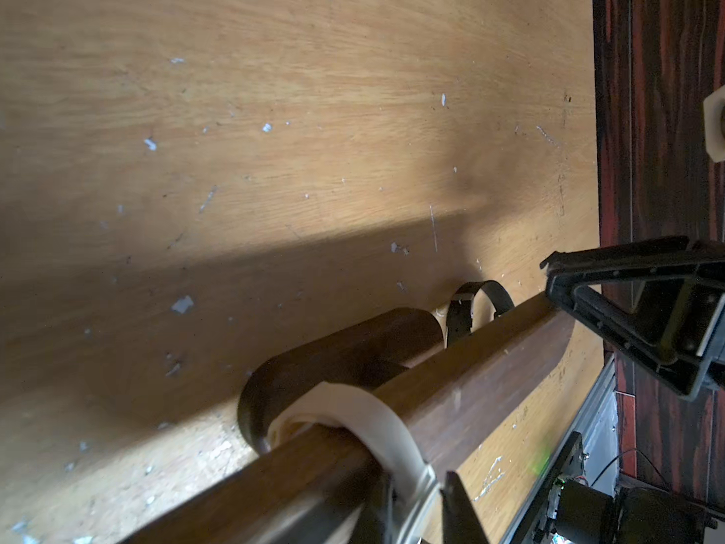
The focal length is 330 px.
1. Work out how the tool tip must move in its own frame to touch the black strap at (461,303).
right 1.5 inches; down 1.1 inches; forward 6.4 inches
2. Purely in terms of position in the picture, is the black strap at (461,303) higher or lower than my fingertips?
higher
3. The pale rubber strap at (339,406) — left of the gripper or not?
yes
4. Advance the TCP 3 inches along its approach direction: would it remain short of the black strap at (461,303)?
yes
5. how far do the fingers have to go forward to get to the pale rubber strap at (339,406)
approximately 0.4 inches
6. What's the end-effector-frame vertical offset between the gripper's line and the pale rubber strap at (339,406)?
up 0.8 inches
